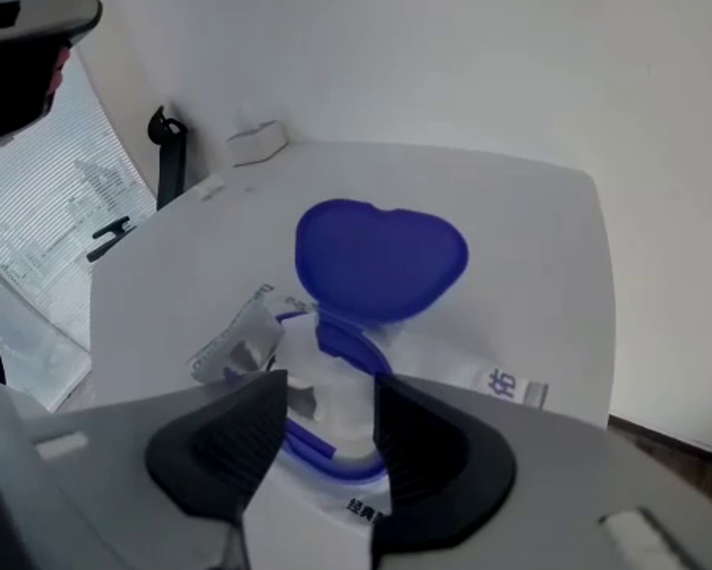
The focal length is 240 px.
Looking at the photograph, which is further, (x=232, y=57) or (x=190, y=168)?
(x=190, y=168)

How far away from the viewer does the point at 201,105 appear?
62.4 centimetres

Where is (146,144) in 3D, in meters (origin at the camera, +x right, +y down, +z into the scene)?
(-1.147, -0.752, 0.876)

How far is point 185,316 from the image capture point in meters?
0.211

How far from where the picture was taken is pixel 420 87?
301 millimetres

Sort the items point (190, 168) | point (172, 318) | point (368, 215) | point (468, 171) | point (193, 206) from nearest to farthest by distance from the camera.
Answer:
point (368, 215) → point (172, 318) → point (468, 171) → point (193, 206) → point (190, 168)

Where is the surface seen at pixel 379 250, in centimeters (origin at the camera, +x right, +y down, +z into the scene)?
(1.4, -2.0, 13.4)

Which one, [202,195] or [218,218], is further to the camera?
[202,195]

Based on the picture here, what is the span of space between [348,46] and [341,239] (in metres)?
0.410

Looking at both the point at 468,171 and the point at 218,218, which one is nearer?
the point at 468,171

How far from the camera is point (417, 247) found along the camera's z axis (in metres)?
0.131

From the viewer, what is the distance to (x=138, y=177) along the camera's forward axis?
0.951m

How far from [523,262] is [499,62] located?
27.7 centimetres

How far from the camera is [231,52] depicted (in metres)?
0.395

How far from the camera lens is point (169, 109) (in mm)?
765

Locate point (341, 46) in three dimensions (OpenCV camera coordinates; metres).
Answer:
(-0.014, -0.415, 0.298)

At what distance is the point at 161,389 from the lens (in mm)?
161

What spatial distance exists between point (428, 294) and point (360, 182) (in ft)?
0.840

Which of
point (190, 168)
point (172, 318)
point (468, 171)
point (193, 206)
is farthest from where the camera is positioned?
point (190, 168)

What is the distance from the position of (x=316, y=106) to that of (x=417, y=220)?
470 millimetres

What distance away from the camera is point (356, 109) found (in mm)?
391

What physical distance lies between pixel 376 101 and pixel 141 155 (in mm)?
1391

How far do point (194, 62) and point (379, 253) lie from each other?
0.934m
